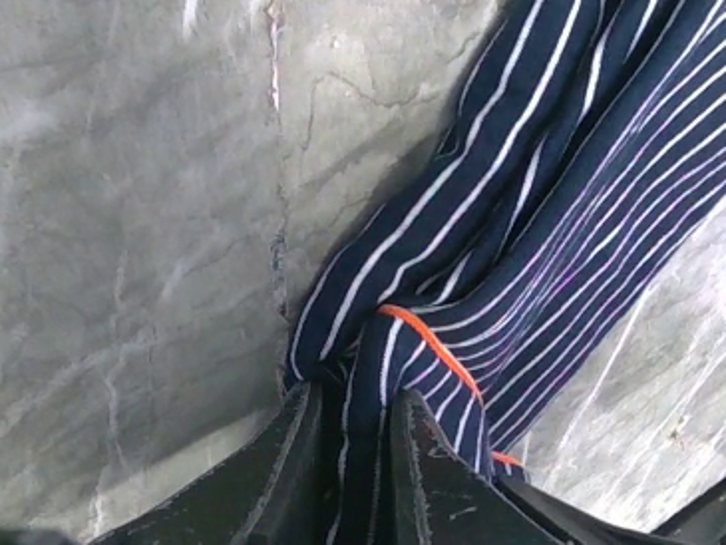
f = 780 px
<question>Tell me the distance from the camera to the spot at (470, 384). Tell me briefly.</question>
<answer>I'd say 6.5 inches.</answer>
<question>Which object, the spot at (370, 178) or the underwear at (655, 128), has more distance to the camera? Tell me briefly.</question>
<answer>The underwear at (655, 128), by depth.</answer>
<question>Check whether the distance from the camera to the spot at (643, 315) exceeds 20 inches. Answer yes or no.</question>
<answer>no</answer>
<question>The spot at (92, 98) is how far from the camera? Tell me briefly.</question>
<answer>Looks like 4.2 inches.</answer>
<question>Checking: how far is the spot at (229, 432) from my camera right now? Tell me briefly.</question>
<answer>Depth: 6.0 inches.</answer>
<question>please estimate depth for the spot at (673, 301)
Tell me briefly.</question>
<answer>I'd estimate 9.4 inches.</answer>
